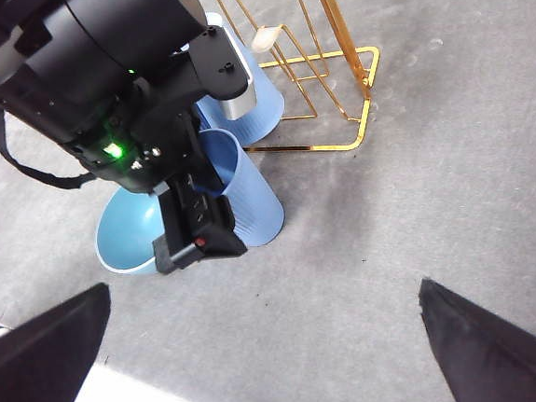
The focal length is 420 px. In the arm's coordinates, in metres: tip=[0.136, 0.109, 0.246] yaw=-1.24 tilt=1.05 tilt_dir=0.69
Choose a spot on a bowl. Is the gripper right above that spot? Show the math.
Bowl: pixel (128, 242)
Where the gripper would land: (441, 397)
Gap right in the image: about -0.289 m
Gap up in the image: about 0.170 m
Image right, in the arm's axes = (cos(yaw), sin(yaw)) = (cos(-1.24), sin(-1.24)) = (0.325, -0.946)
Image up, in the arm's axes = (-sin(yaw), cos(yaw)) = (0.946, 0.325)
Move = gap right * image right + gap up * image up = -0.289 * (0.325, -0.946) + 0.170 * (0.946, 0.325) = (0.067, 0.329) m
New position = tip + move = (0.136, 0.109) + (0.067, 0.329) = (0.203, 0.438) m
Distance to move = sqrt(0.067^2 + 0.329^2) = 0.336 m
Lined up (within 0.02 m)? 0.336 >= 0.02, so no
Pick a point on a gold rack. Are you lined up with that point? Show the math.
Gold rack: pixel (340, 31)
Where the gripper would land: (441, 397)
Gap right in the image: about -0.001 m
Gap up in the image: about 0.272 m
Image right, in the arm's axes = (cos(yaw), sin(yaw)) = (cos(-1.24), sin(-1.24)) = (0.325, -0.946)
Image up, in the arm's axes = (-sin(yaw), cos(yaw)) = (0.946, 0.325)
Move = gap right * image right + gap up * image up = -0.001 * (0.325, -0.946) + 0.272 * (0.946, 0.325) = (0.257, 0.089) m
New position = tip + move = (0.136, 0.109) + (0.257, 0.089) = (0.393, 0.198) m
Distance to move = sqrt(0.257^2 + 0.089^2) = 0.272 m
Lined up (within 0.02 m)? 0.272 >= 0.02, so no
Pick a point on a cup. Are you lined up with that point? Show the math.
Cup: pixel (249, 206)
Where the gripper would land: (441, 397)
Gap right in the image: about -0.105 m
Gap up in the image: about 0.141 m
Image right, in the arm's axes = (cos(yaw), sin(yaw)) = (cos(-1.24), sin(-1.24)) = (0.325, -0.946)
Image up, in the arm's axes = (-sin(yaw), cos(yaw)) = (0.946, 0.325)
Move = gap right * image right + gap up * image up = -0.105 * (0.325, -0.946) + 0.141 * (0.946, 0.325) = (0.099, 0.145) m
New position = tip + move = (0.136, 0.109) + (0.099, 0.145) = (0.235, 0.254) m
Distance to move = sqrt(0.099^2 + 0.145^2) = 0.176 m
Lined up (within 0.02 m)? 0.176 >= 0.02, so no
